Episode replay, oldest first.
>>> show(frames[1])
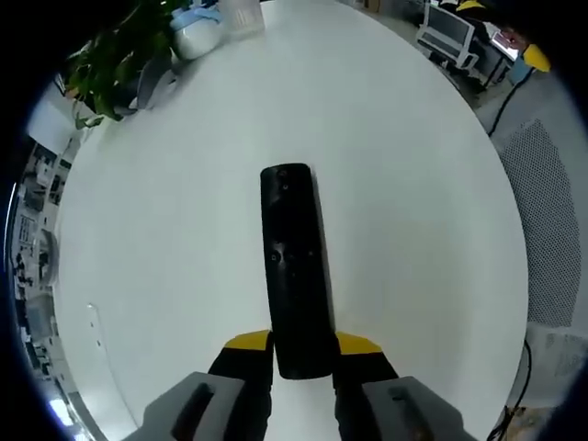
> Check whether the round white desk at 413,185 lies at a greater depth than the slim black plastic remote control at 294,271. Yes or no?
yes
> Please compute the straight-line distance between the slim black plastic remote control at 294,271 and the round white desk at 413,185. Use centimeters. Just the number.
11.9
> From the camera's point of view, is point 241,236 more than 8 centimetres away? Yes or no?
yes
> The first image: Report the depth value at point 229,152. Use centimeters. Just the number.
16.1
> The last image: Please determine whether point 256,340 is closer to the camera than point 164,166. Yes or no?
yes
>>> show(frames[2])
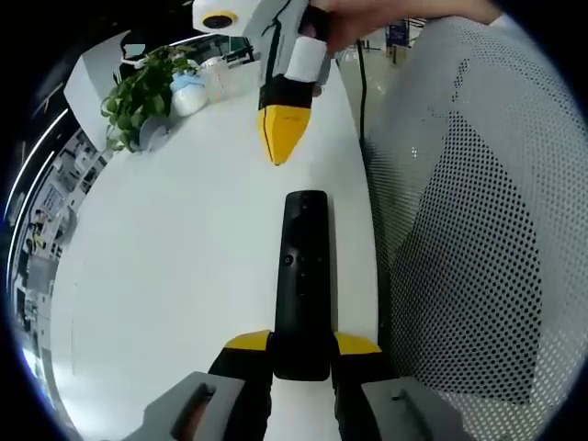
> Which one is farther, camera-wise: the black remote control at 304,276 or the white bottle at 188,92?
white bottle
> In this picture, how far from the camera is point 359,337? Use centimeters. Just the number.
9.1
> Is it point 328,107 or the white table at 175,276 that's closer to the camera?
white table at 175,276
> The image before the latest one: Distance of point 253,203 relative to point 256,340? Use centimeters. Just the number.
10.1
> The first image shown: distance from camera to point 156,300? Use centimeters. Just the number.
13.9
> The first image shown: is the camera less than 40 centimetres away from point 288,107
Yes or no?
yes
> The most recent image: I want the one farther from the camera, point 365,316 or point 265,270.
point 265,270
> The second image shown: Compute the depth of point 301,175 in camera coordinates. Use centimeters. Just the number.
20.1
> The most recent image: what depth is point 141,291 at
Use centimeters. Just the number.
16.1
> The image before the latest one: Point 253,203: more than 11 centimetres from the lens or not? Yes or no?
yes
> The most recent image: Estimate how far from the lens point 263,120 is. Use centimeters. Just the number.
12.8
